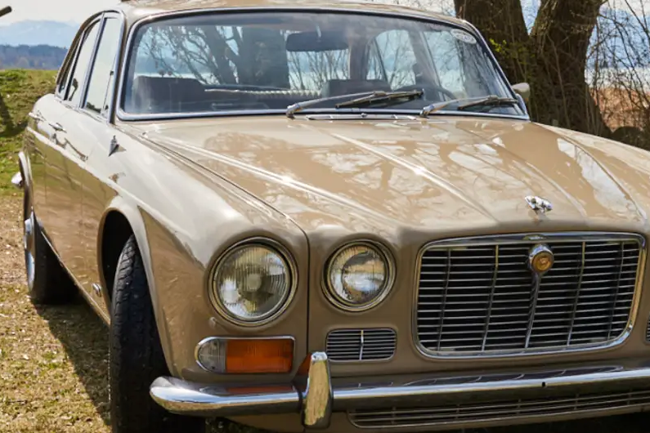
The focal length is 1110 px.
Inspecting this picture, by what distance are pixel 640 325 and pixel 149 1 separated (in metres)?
2.95

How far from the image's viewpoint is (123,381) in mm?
3540

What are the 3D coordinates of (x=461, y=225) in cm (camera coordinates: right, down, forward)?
(40, 3, 325)

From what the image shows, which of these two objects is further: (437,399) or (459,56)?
(459,56)

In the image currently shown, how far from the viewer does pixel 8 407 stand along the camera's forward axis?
15.5 feet

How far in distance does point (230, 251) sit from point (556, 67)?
433 inches

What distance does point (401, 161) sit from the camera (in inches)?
148

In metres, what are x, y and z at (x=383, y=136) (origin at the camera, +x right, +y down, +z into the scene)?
(0.22, -0.30, 4.16)

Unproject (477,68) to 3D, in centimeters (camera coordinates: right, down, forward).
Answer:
(70, -68, 507)

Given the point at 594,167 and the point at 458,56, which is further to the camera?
the point at 458,56

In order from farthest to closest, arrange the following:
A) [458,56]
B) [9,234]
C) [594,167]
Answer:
1. [9,234]
2. [458,56]
3. [594,167]

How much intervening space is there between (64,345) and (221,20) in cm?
195

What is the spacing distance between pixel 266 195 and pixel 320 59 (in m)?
1.57

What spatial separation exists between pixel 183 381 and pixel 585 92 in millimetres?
11076

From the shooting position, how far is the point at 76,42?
6.32m

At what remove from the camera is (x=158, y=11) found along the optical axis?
489 cm

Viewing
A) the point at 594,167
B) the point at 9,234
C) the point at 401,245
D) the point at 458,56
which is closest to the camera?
the point at 401,245

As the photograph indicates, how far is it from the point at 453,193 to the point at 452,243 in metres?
0.26

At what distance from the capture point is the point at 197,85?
4569 mm

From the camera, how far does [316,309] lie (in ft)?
10.4

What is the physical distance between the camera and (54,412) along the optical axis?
4.65 meters

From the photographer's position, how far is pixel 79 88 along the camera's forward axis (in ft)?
18.0

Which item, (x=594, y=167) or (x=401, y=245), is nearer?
(x=401, y=245)
